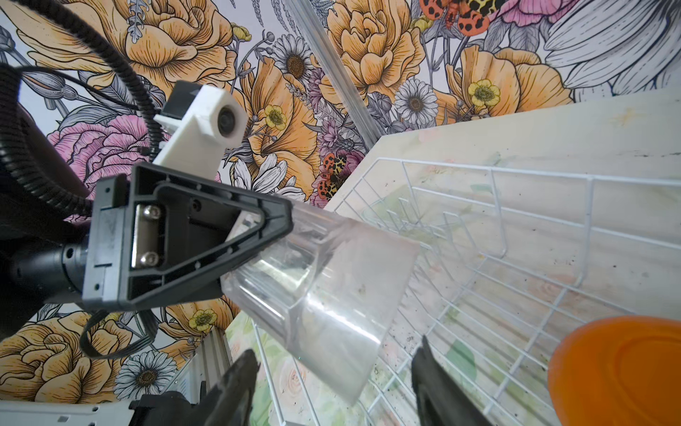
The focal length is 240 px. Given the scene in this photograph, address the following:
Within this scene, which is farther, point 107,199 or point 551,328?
point 551,328

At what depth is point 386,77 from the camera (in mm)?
627

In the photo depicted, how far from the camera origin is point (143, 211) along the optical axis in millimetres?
114

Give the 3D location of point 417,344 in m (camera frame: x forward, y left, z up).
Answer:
(0.305, -0.108, -0.143)

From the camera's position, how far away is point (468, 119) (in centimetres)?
56.2

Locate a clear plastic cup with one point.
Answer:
(332, 288)

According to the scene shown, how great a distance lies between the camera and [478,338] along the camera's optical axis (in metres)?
0.271

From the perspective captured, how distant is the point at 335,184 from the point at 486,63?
1.531 feet

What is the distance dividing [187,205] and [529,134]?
52.3cm

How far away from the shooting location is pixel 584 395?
6.08 inches

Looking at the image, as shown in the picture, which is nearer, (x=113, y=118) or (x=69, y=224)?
(x=69, y=224)

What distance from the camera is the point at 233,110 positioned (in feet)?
0.596

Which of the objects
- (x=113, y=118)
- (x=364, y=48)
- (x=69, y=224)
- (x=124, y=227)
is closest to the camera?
(x=124, y=227)

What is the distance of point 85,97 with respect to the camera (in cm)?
45.5

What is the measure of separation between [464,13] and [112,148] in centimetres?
71.9

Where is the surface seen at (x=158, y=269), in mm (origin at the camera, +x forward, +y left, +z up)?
(115, 85, -20)

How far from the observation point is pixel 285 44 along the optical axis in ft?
2.065

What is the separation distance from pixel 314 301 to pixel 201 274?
0.184ft
